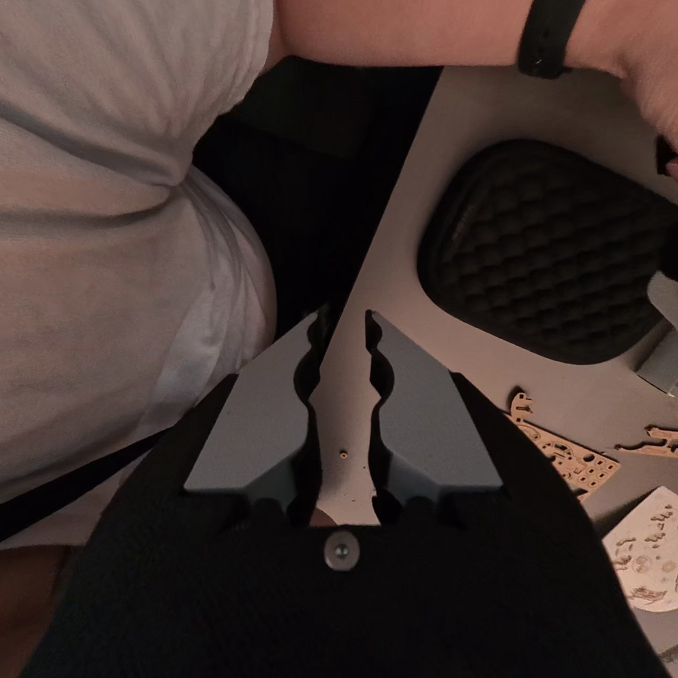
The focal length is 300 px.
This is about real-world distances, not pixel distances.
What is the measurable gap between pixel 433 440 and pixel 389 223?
0.198 metres

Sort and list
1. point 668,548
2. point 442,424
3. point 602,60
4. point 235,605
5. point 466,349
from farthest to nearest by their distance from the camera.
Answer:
1. point 668,548
2. point 466,349
3. point 602,60
4. point 442,424
5. point 235,605

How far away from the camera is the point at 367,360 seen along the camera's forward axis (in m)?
0.281

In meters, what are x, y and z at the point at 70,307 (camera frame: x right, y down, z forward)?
(-0.118, -0.014, 0.137)

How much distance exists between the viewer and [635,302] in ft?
0.704

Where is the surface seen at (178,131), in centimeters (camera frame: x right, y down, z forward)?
(-7.9, -10.3, 15.3)

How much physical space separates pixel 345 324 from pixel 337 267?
0.120m

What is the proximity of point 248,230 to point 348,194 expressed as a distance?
4.54 inches

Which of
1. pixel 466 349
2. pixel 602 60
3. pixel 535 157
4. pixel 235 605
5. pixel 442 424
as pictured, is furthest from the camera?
pixel 466 349

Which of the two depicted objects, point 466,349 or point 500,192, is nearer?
point 500,192

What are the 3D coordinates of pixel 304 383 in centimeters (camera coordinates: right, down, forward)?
(-1.1, 1.5, 10.1)

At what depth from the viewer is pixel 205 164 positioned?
0.346 m

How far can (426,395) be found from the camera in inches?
3.36

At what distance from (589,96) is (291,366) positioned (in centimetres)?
25.6

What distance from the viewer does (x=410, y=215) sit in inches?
8.99

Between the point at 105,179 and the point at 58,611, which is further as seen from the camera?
the point at 105,179

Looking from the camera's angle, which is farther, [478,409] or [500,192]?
[500,192]

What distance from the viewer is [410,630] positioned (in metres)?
0.042

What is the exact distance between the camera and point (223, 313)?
0.233 m

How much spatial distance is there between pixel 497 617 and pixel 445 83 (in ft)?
0.857

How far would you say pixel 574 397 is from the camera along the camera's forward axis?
26.9 centimetres

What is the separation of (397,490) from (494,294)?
19.9cm

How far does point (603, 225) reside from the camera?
0.198 metres
